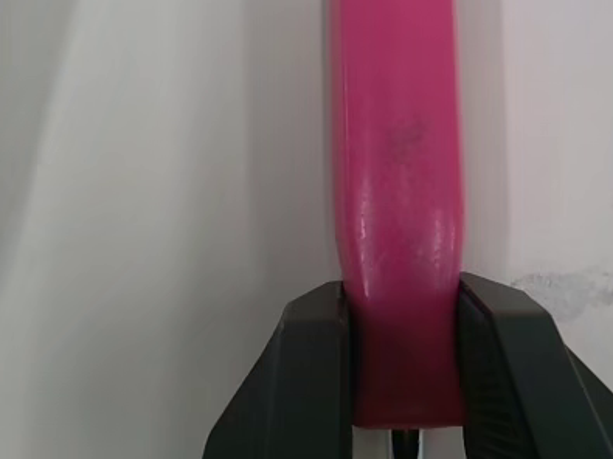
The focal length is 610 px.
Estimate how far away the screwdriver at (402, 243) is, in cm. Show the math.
Real size ~ 1.8 cm
Edge pixels: (339, 246), (461, 241)
Apparent size = sqrt((461 - 339)**2 + (246 - 241)**2) = 122 px
Distance = focal length * real size / apparent size = 610 * 1.8 / 122 = 9.0 cm
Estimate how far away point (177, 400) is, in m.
0.099
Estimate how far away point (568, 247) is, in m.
0.106
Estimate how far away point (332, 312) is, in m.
0.078
